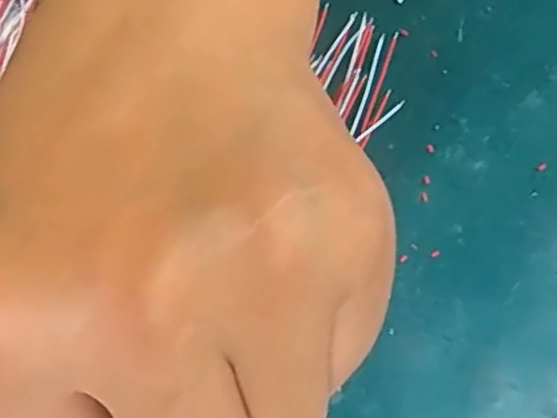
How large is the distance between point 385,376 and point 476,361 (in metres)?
0.025

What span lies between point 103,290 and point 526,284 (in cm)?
13.1

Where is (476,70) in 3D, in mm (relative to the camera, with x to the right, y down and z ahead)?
(62, -43, 207)

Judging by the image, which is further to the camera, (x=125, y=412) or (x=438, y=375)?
(x=438, y=375)

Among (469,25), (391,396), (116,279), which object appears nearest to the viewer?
(116,279)

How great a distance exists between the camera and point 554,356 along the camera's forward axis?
0.182m

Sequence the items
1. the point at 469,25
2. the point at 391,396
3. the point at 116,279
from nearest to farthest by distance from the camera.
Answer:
the point at 116,279
the point at 391,396
the point at 469,25

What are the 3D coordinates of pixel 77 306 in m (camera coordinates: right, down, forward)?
(-0.029, 0.014, 0.099)

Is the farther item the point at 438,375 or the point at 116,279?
the point at 438,375

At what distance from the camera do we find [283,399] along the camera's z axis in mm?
115

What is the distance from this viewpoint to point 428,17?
0.215m

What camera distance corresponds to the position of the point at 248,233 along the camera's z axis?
0.342 feet

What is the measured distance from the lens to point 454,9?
0.215m

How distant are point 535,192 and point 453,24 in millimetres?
60

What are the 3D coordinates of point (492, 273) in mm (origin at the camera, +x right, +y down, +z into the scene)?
(61, 18, 189)

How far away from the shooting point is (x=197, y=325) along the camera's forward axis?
3.99 inches

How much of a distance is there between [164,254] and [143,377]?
0.020m

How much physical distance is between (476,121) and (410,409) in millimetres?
87

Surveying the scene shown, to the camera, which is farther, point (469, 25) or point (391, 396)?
point (469, 25)

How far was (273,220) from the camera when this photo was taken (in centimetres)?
10.5

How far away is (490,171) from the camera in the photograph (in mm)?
198

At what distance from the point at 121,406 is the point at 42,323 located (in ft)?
0.061

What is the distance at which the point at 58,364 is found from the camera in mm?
103
